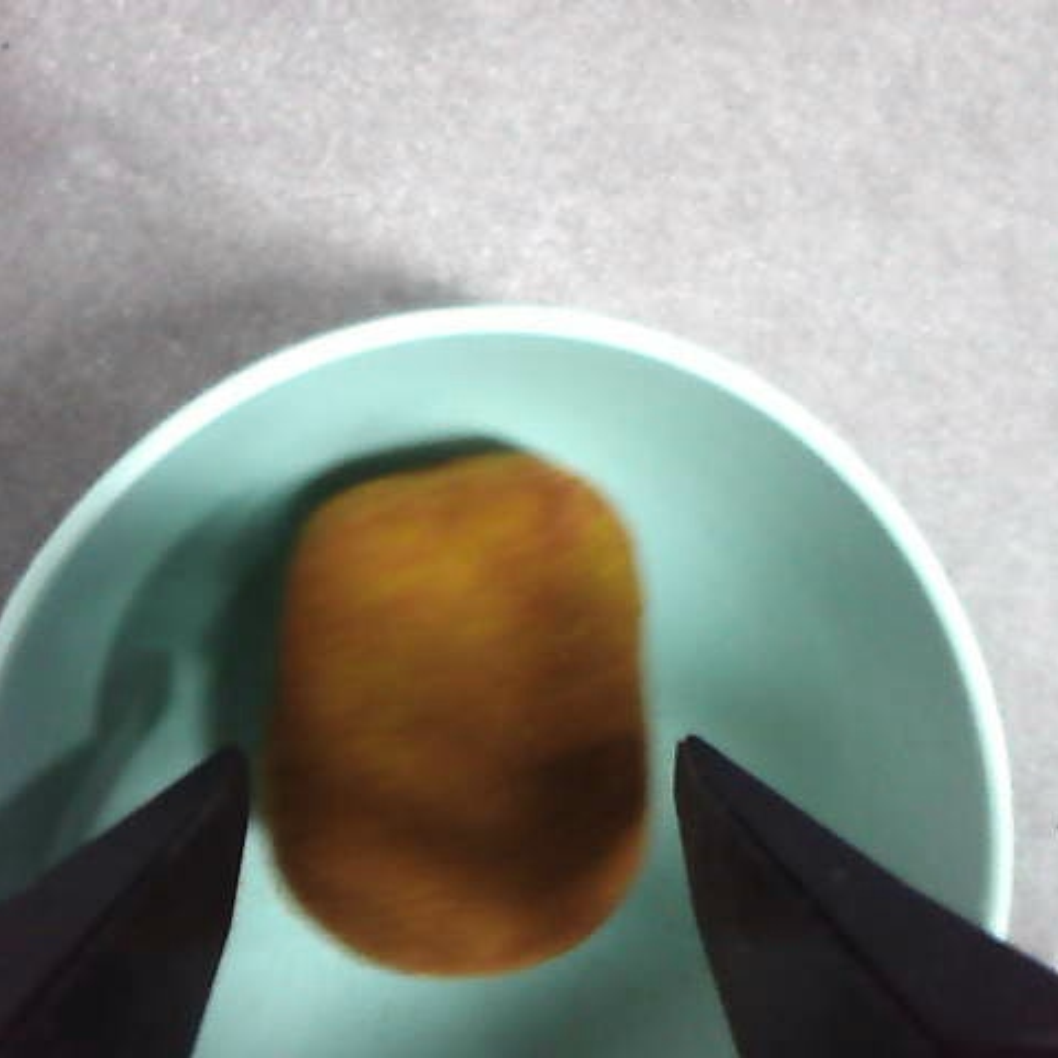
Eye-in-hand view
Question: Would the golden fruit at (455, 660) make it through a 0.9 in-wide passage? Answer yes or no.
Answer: no

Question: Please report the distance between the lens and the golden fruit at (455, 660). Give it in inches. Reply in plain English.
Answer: Close to 4.7 in.

